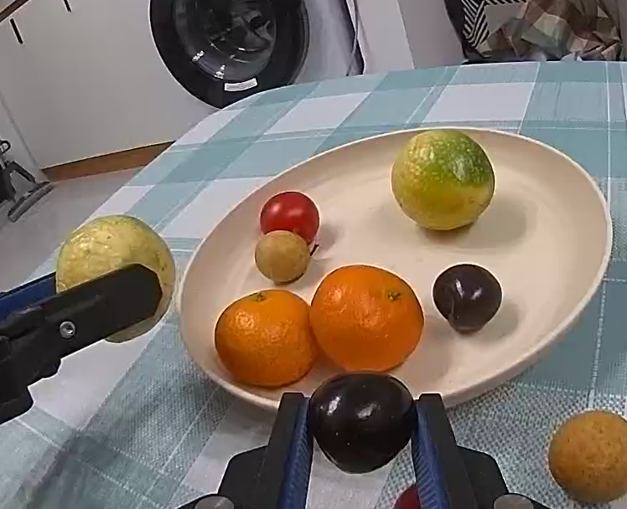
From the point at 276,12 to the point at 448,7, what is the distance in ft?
2.060

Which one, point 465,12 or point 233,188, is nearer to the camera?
point 233,188

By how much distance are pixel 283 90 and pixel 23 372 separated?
48.7cm

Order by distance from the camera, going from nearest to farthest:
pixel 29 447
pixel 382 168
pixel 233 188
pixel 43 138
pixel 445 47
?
pixel 29 447 < pixel 382 168 < pixel 233 188 < pixel 445 47 < pixel 43 138

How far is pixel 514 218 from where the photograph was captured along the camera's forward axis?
0.773 ft

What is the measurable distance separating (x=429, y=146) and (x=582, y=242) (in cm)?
7.9

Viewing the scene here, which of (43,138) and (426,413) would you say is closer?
(426,413)

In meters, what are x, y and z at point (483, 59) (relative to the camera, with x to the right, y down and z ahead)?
(0.548, -0.655, 1.553)

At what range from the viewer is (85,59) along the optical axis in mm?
1722

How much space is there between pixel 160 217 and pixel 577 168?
0.293 metres

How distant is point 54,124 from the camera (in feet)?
6.783

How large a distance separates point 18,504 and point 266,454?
188 millimetres

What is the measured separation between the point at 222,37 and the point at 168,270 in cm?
146.0

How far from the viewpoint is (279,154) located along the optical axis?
0.404 meters

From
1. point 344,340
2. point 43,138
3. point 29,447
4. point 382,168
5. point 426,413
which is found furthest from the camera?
point 43,138

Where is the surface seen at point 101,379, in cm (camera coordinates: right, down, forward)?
(-11.3, 6.4, 25.0)

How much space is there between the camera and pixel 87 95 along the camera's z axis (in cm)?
184.6

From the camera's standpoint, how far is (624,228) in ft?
0.691

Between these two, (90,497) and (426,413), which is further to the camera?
(90,497)

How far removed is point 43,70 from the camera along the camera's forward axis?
6.145ft

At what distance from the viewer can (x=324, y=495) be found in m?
0.159

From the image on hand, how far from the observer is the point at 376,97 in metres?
0.442

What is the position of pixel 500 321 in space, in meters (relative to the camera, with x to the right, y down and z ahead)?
(0.073, 0.026, 0.190)
